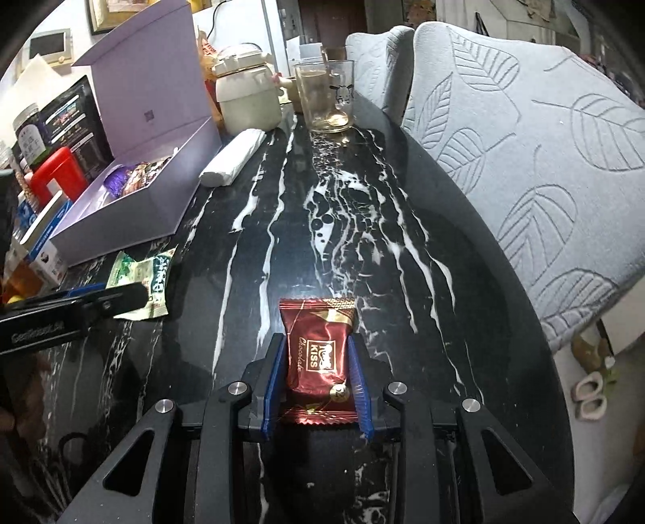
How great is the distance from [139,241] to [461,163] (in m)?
0.385

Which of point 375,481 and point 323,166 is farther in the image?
point 323,166

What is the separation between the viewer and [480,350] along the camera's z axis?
4.52 inches

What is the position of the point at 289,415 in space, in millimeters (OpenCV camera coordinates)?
(-13, 64, 100)

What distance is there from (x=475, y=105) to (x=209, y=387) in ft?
1.261

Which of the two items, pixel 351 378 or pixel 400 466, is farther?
pixel 351 378

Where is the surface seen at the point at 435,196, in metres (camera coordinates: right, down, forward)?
(0.108, -0.072, 0.202)

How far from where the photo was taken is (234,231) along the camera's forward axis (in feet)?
0.658

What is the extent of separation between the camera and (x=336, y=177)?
0.233 m

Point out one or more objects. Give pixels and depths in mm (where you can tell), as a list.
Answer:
- red chocolate packet (319, 347): 114 mm
- red container (57, 173)

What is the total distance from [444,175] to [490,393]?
0.217 meters

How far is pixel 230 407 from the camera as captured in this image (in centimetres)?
6.6

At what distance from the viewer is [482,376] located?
0.106 meters

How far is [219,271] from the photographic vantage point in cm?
17.4

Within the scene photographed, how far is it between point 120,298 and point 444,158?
38.0cm

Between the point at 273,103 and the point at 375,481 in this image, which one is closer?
the point at 375,481

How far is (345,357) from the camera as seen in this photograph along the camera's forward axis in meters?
0.110

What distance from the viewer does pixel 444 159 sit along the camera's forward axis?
0.925 feet
